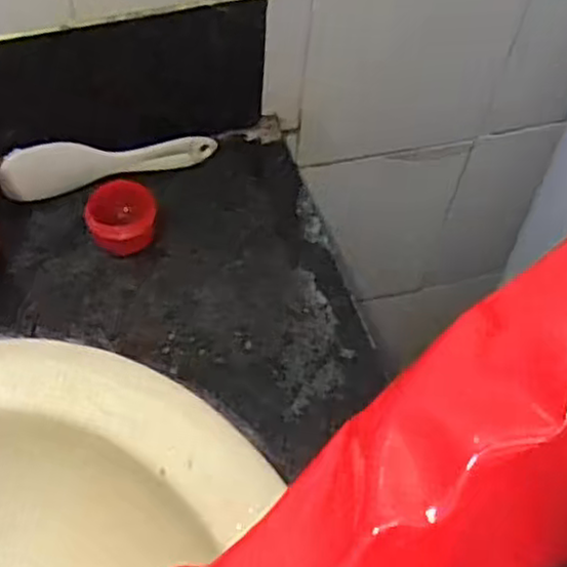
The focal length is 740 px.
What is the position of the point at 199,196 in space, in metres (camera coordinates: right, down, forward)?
(-0.075, -0.078, 0.653)

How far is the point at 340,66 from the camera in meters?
0.72

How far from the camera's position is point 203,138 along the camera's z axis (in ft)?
2.22

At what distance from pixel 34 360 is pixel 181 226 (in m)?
0.17

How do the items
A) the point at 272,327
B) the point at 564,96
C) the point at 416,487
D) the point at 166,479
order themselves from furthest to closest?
the point at 564,96 > the point at 272,327 > the point at 166,479 > the point at 416,487

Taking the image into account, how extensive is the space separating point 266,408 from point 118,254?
17.8 cm

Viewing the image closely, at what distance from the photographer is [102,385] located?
1.759ft

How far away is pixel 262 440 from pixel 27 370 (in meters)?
0.18

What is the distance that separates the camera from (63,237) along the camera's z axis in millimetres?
622

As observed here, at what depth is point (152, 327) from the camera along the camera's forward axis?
57.8 cm

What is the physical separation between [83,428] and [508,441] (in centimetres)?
31.2

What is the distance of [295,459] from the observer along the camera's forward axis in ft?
1.72

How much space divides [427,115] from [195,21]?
11.93 inches

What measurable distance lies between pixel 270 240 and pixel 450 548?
14.21 inches

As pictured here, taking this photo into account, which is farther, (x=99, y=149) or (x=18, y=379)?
(x=99, y=149)

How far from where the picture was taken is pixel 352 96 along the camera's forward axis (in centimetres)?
76.1

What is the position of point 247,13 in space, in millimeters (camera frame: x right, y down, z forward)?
(-31, -227, 615)

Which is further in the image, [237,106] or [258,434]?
[237,106]

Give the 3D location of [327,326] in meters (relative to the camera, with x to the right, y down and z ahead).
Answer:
(0.032, 0.033, 0.591)

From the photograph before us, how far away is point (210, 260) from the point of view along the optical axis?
2.030 feet

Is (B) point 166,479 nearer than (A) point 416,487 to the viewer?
No

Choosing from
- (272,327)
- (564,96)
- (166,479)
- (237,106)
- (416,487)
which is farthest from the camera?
(564,96)

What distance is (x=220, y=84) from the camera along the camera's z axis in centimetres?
67.2
